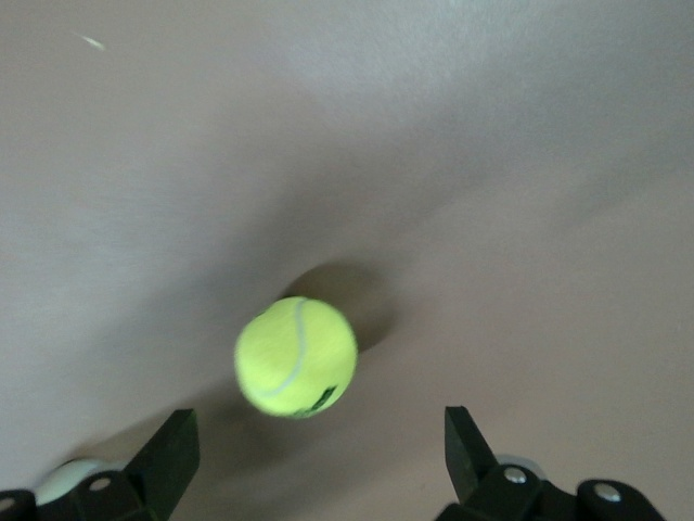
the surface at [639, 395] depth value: 28 cm
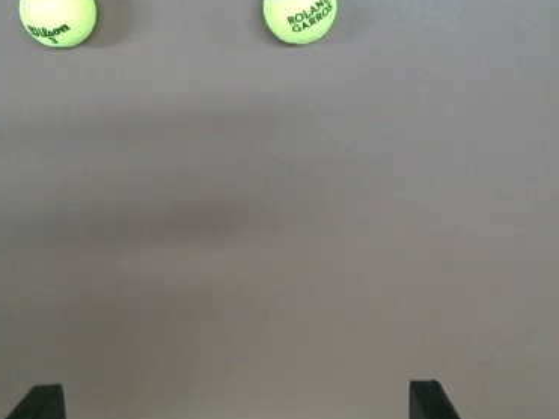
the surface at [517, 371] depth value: 68 cm
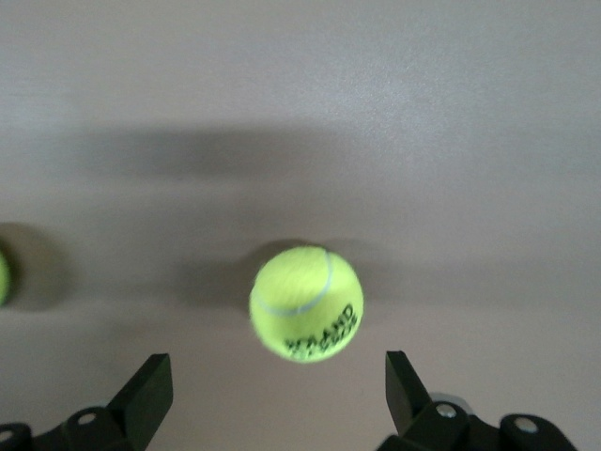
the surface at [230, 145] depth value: 23 cm
